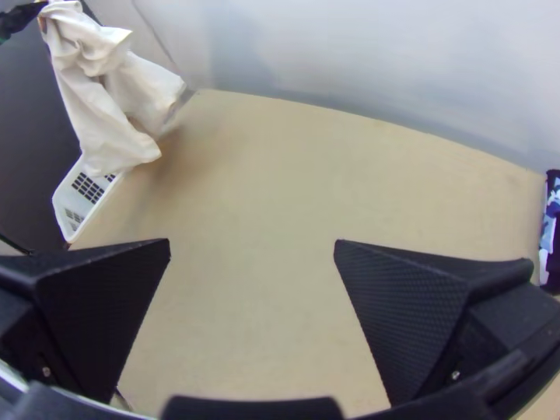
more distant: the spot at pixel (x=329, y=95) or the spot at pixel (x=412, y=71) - the spot at pixel (x=329, y=95)
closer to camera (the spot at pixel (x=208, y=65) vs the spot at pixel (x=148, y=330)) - the spot at pixel (x=148, y=330)
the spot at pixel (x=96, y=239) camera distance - 60.2 centimeters
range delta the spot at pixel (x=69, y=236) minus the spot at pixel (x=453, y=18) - 33.4 centimeters
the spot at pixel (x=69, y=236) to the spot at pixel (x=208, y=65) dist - 79.6 centimeters
